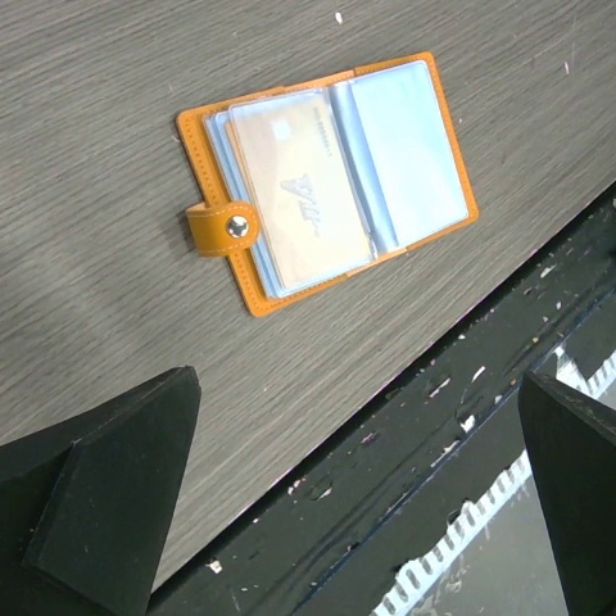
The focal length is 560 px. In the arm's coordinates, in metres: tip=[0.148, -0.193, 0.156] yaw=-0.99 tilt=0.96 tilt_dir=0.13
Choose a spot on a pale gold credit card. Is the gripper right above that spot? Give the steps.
Pale gold credit card: at (281, 131)
Going straight down, the gripper lands at: (204, 336)
Error right in the image ≈ 0.035 m
Error up in the image ≈ 0.100 m
Image right, in the arm's axes = (cos(yaw), sin(yaw)) = (cos(-0.99), sin(-0.99)) = (0.549, -0.836)
Image up, in the arm's axes = (-sin(yaw), cos(yaw)) = (0.836, 0.549)
Move = error right · image right + error up · image up = 0.035 · (0.549, -0.836) + 0.100 · (0.836, 0.549) = (0.103, 0.026) m
New position = tip + move = (0.148, -0.193) + (0.103, 0.026) = (0.251, -0.167) m
Length of the move = √(0.103² + 0.026²) = 0.106 m
Lined up (within 0.02 m)? 0.106 ≥ 0.02, so no
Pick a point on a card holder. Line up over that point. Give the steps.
Card holder: at (327, 163)
Going straight down, the gripper lands at: (204, 336)
Error right in the image ≈ 0.061 m
Error up in the image ≈ 0.087 m
Image right, in the arm's axes = (cos(yaw), sin(yaw)) = (cos(-0.99), sin(-0.99)) = (0.549, -0.836)
Image up, in the arm's axes = (-sin(yaw), cos(yaw)) = (0.836, 0.549)
Move = error right · image right + error up · image up = 0.061 · (0.549, -0.836) + 0.087 · (0.836, 0.549) = (0.106, -0.003) m
New position = tip + move = (0.148, -0.193) + (0.106, -0.003) = (0.254, -0.196) m
Length of the move = √(0.106² + (-0.003)²) = 0.106 m
Lined up before moving (within 0.02 m)? 0.106 ≥ 0.02, so no
